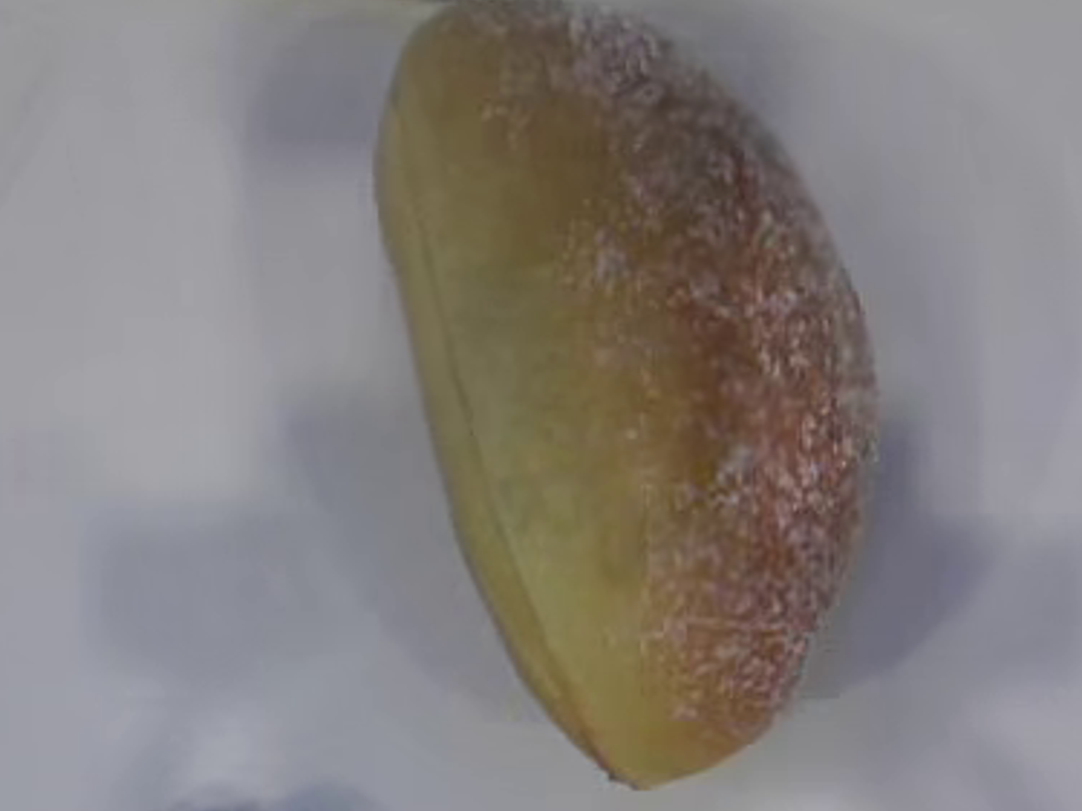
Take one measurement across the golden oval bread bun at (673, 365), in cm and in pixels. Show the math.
Actual size ≈ 6.0 cm
Edges: (430, 427), (864, 318)
Size in the image = √((864 − 430)² + (427 − 318)²) = 447 px
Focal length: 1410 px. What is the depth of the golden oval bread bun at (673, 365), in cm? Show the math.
Distance from the camera = focal length × actual size ÷ size in the image = 1410 × 6.0 ÷ 447 = 18.9 cm
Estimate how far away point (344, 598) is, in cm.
23.6
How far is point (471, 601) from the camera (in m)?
0.23
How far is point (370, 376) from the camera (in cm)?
23.8
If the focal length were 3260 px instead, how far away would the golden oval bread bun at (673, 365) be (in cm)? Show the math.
Distance from the camera = focal length × actual size ÷ size in the image = 3260 × 6.0 ÷ 447 = 43.8 cm
